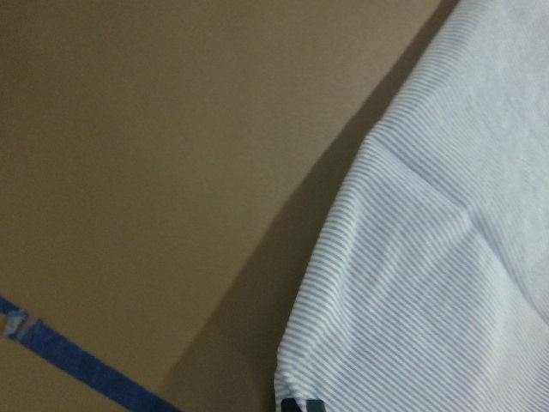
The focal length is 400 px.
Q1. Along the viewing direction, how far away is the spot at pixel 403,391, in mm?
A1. 189 millimetres

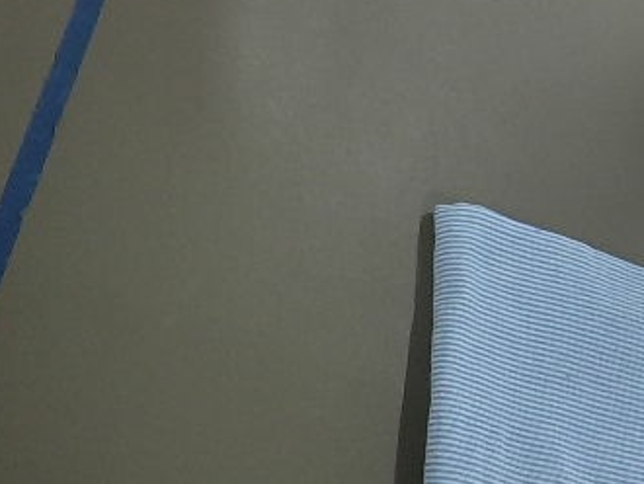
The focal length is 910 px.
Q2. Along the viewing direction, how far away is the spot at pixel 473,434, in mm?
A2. 367 millimetres

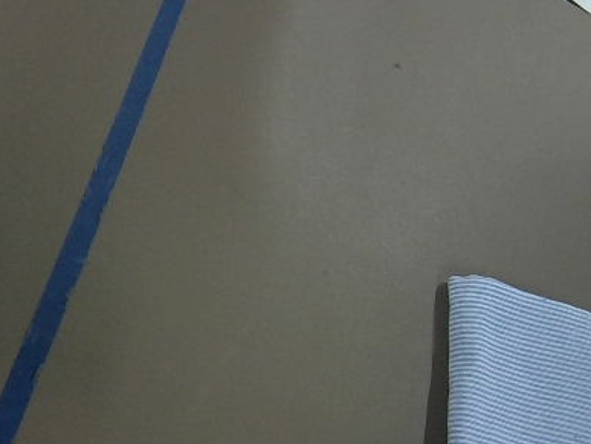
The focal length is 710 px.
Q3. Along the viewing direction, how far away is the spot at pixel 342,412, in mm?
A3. 295 millimetres

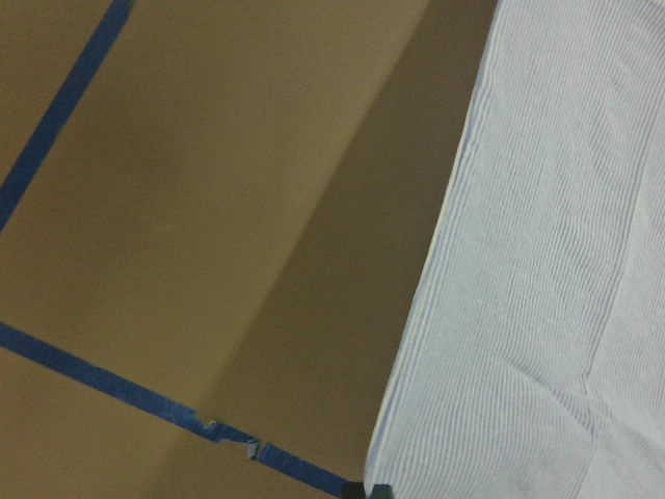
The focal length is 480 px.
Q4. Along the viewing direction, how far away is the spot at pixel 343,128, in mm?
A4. 247 millimetres

